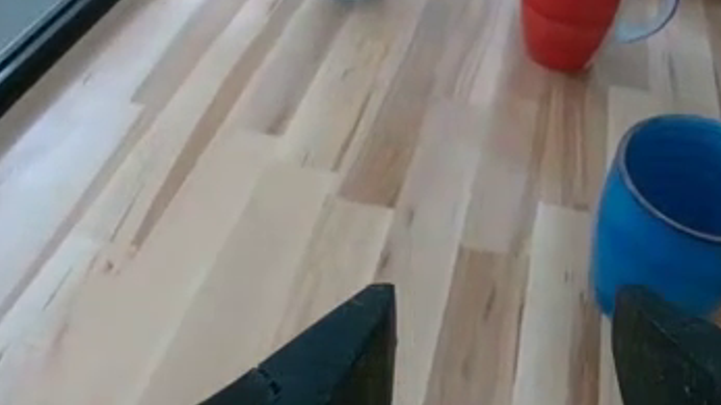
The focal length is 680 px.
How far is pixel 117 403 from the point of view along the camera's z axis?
13.46 inches

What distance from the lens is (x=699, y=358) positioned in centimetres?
7.4

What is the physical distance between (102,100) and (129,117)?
0.092 feet

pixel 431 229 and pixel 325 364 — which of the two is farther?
pixel 431 229

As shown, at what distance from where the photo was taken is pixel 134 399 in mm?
343

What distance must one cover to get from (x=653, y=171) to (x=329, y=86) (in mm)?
255

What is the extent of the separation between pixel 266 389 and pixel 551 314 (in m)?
0.326

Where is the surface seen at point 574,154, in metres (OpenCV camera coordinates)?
(0.152, -0.034, 0.461)

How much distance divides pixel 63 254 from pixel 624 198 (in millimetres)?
308

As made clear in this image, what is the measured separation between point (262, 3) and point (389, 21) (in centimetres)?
10.9

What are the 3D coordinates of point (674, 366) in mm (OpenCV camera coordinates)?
(39, 21, 79)

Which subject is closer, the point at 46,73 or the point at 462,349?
the point at 462,349

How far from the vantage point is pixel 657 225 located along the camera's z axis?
0.287 metres

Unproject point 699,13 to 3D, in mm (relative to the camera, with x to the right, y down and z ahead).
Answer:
(316, -177, 590)

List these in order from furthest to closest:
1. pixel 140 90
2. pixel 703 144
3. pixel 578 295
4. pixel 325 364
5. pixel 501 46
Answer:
pixel 501 46
pixel 140 90
pixel 578 295
pixel 703 144
pixel 325 364

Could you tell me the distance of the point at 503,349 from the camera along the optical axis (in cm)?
35.6

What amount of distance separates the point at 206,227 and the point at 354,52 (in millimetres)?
201

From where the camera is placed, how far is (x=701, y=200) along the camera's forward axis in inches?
13.63

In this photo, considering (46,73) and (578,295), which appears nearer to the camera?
(578,295)

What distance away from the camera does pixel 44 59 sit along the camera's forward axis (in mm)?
516

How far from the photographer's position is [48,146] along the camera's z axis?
46.4 cm

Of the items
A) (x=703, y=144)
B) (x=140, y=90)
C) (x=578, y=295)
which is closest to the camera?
(x=703, y=144)

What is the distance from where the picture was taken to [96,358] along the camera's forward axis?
359 millimetres
